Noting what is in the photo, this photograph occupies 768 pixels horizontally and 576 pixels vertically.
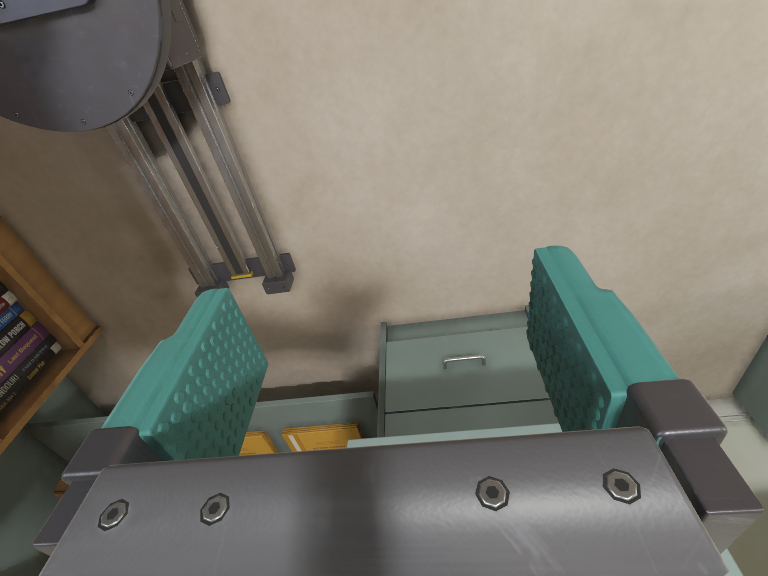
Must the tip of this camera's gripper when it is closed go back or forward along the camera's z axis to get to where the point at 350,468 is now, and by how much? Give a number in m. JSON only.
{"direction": "back", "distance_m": 0.068}

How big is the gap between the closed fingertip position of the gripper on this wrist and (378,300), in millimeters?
1039

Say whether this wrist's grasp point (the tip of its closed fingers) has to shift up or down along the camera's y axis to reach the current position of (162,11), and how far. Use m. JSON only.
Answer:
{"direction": "up", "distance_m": 0.396}

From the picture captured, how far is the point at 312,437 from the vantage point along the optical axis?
1199 millimetres

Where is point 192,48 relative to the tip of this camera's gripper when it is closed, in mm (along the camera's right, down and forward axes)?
(-336, -429, 550)

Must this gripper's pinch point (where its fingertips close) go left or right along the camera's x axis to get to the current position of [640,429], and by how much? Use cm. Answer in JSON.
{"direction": "right", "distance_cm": 4.0}

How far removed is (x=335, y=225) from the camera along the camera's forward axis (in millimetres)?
1013

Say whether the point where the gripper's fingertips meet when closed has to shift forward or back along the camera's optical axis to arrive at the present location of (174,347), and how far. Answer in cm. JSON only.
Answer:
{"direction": "back", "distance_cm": 2.7}

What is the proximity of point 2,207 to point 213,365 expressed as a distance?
1306 mm

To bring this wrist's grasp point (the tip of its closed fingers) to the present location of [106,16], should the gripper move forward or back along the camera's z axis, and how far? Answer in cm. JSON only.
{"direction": "forward", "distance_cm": 41.1}

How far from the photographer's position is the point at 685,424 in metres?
0.07

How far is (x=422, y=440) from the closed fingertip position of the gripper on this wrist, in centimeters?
46.8

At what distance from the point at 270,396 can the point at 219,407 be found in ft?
4.82

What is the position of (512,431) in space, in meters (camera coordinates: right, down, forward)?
(0.177, 0.198, 0.535)

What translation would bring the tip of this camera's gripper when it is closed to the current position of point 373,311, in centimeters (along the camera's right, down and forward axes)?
(-3.3, 6.4, 106.7)

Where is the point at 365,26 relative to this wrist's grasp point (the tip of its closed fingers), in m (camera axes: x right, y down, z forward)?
(-0.036, -0.509, 0.613)

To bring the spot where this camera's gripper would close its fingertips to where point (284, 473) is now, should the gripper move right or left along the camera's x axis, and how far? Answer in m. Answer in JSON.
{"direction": "left", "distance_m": 0.017}

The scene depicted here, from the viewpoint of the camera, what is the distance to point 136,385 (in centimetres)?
9.6

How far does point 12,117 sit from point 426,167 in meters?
0.76

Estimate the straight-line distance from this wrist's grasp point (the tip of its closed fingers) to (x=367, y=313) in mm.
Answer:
1076
